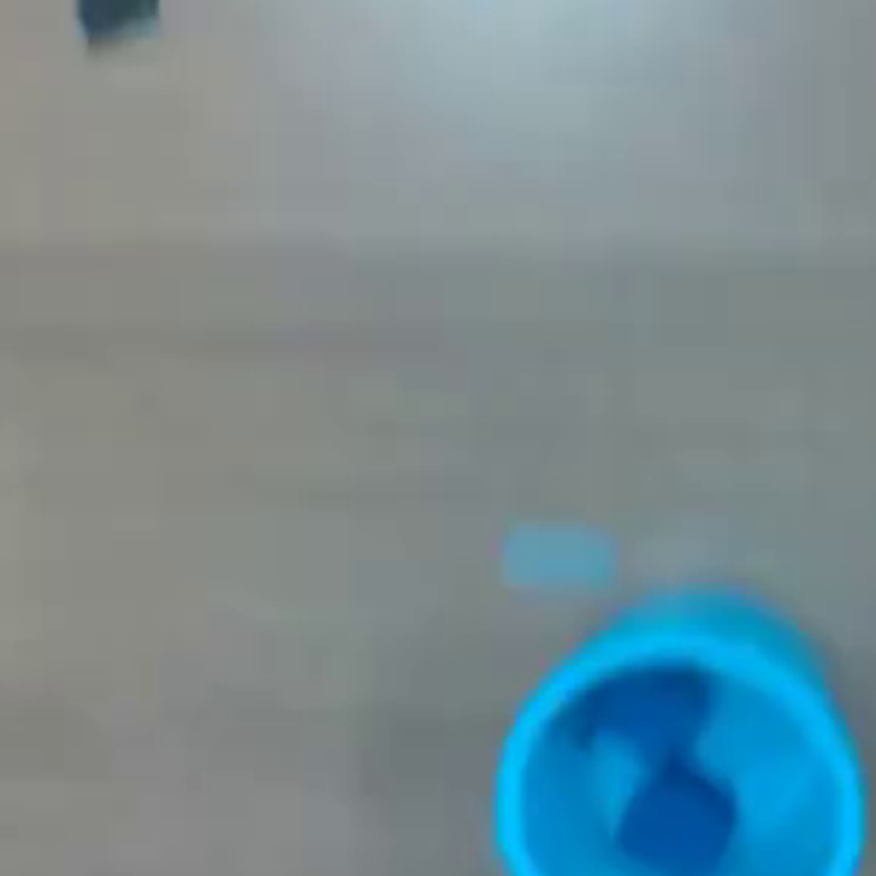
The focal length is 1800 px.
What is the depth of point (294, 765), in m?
0.57
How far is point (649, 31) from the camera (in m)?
0.50
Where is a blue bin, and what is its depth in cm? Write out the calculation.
Pixel: (682, 868)
Opposite edges: (507, 869), (844, 731)
Span in the image = sqrt((844 - 507)**2 + (869 - 731)**2) = 364 px
Actual span ~ 10.1 cm
Depth = focal length * actual span / span in the image = 1800 * 10.1 / 364 = 49.9 cm
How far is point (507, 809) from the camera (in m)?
0.49
